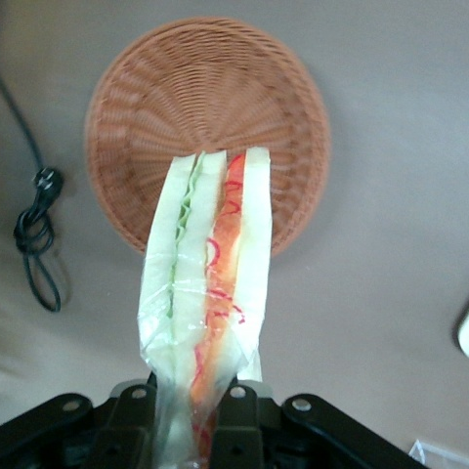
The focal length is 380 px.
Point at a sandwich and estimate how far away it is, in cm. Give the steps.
Pixel: (203, 274)
Opposite edges: (139, 301), (264, 313)
Apparent span = √((264 - 139)² + (313 - 301)²) = 126 px
Real span ≈ 4.8 cm
Distance = focal length × real span / apparent span = 380 × 4.8 / 126 = 14.5 cm
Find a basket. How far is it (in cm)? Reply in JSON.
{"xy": [137, 108], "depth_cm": 48.2}
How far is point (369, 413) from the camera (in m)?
0.55
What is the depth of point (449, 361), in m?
0.50
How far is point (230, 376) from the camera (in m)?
0.13
